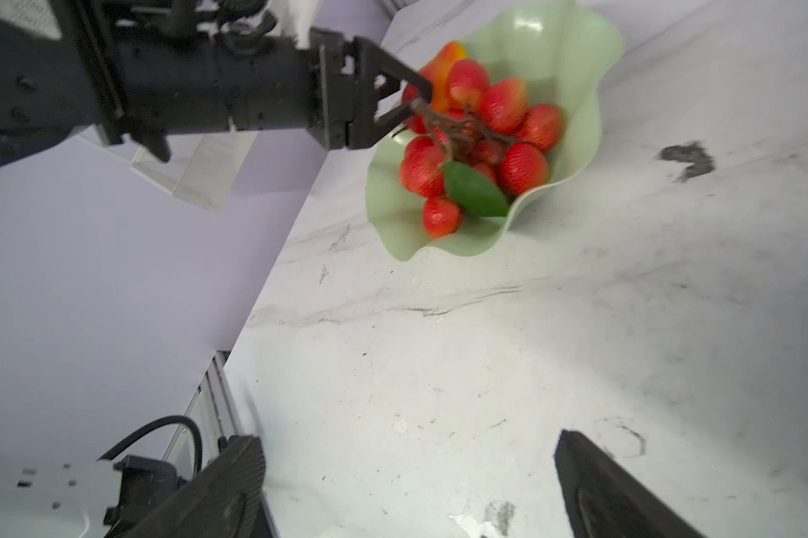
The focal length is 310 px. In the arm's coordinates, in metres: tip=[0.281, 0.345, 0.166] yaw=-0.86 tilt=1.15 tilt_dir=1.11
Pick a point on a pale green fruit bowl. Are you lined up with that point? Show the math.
Pale green fruit bowl: at (549, 43)
Spot straight below the gripper: (563, 457)
Gap right in the image ≈ 0.076 m, after correcting for the viewing angle (in raw pixels, the point is left of the landing spot)
Gap up in the image ≈ 0.269 m
Image right, in the arm's axes = (cos(yaw), sin(yaw)) = (cos(-0.86), sin(-0.86)) = (0.652, -0.758)
Image up, in the arm's axes = (-sin(yaw), cos(yaw)) = (0.758, 0.652)
Move = gap right × image right + gap up × image up = 0.076 × (0.652, -0.758) + 0.269 × (0.758, 0.652) = (0.253, 0.118) m
Goal = tip + move = (0.281, 0.345) + (0.253, 0.118) = (0.534, 0.463) m
Length of the move = √(0.253² + 0.118²) = 0.279 m
Lined up (within 0.02 m)? 0.279 ≥ 0.02, so no
